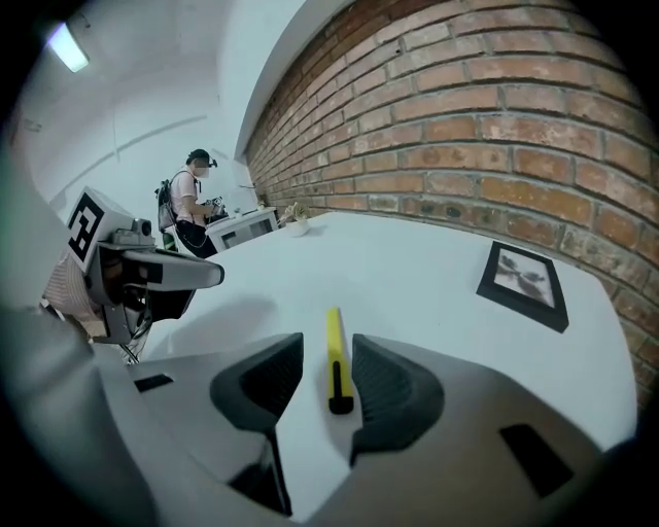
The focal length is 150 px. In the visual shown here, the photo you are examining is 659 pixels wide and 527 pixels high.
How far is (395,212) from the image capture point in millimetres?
402

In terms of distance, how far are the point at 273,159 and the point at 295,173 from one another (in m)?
0.332

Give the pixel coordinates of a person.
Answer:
[189, 212]

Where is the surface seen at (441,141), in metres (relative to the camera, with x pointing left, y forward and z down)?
(-0.224, 0.230, -0.244)

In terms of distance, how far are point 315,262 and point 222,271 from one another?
5.84 inches

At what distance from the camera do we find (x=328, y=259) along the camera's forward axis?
0.880 ft

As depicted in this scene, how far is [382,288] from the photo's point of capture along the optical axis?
180mm

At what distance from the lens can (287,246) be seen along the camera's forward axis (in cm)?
36.2

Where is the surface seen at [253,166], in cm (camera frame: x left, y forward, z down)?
(80.2, 136.5, -98.2)

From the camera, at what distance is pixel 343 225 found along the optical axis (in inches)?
16.89

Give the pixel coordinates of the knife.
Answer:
(336, 361)

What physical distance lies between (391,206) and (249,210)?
1226mm

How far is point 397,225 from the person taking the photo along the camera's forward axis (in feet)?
1.177

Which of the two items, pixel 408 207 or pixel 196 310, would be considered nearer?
pixel 196 310

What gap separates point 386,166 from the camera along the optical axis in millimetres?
360

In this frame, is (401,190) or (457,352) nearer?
(457,352)

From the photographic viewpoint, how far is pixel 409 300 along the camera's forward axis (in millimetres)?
155

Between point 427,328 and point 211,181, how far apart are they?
235.5cm

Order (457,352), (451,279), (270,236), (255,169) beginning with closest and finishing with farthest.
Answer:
1. (457,352)
2. (451,279)
3. (270,236)
4. (255,169)
